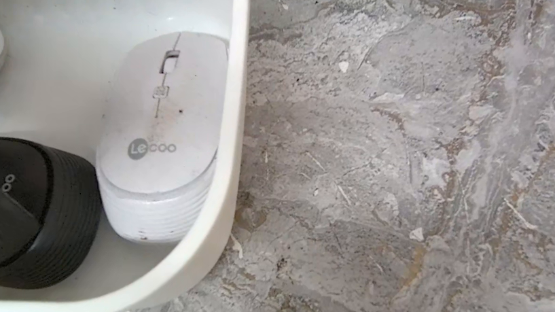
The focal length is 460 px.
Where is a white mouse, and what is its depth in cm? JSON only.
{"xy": [156, 152], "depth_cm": 18.7}
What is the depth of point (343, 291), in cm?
19.8
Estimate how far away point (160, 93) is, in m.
0.199
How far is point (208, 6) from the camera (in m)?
0.232
